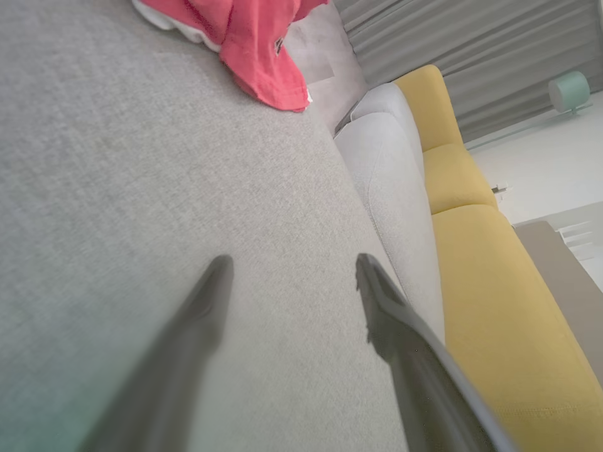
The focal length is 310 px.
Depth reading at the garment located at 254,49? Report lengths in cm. It's 18.6 centimeters away.
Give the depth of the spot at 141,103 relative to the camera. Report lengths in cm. I'd estimate 13.6 centimeters.
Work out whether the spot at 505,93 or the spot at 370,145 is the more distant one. I think the spot at 505,93.
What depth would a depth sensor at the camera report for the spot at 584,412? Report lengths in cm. 64.9 centimeters, roughly.
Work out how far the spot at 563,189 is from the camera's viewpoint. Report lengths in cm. 187.6 centimeters, roughly.
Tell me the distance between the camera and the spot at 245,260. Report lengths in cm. The depth is 16.1 centimeters.
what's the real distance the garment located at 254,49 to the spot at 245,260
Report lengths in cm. Best guess: 12.6 centimeters.
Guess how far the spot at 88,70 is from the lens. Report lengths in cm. Its depth is about 11.9 centimeters.
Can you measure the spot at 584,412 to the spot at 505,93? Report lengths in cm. Estimated: 334.7 centimeters.
